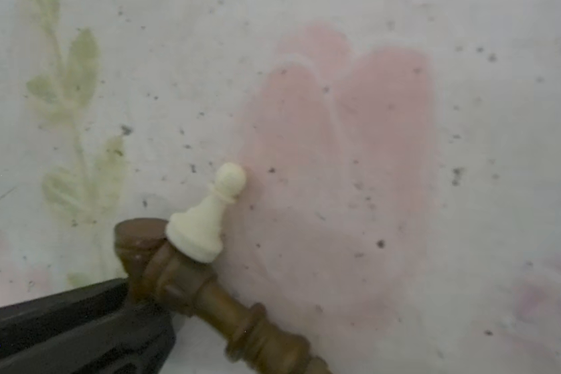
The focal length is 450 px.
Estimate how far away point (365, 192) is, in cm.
10.8
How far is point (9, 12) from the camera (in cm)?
15.5
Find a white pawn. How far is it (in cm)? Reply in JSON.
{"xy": [193, 229], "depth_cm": 11.8}
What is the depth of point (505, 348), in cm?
9.8
